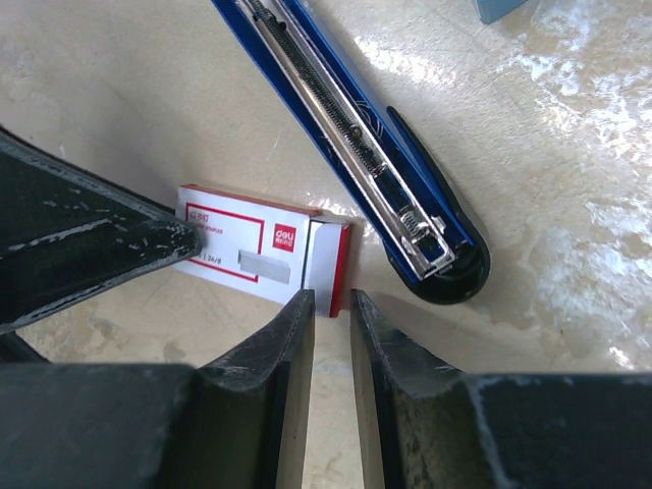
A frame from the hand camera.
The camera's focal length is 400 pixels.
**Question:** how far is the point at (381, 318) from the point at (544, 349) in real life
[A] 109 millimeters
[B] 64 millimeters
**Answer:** B

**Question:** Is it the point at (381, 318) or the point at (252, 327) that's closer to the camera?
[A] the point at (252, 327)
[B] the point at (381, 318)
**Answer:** B

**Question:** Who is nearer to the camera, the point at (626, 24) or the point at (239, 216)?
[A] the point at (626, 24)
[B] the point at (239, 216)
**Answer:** A

